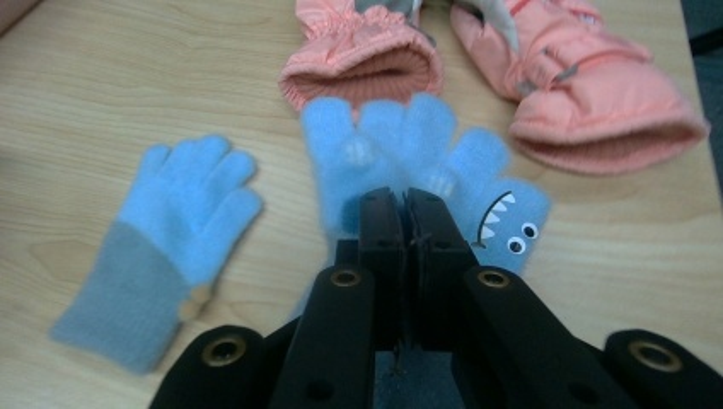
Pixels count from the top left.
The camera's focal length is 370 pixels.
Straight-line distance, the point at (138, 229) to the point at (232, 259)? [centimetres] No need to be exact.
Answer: 5
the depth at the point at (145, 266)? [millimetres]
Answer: 186
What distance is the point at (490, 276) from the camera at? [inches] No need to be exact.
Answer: 3
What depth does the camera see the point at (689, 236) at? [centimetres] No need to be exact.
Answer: 20
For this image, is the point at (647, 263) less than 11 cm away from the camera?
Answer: No
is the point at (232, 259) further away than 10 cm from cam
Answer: Yes
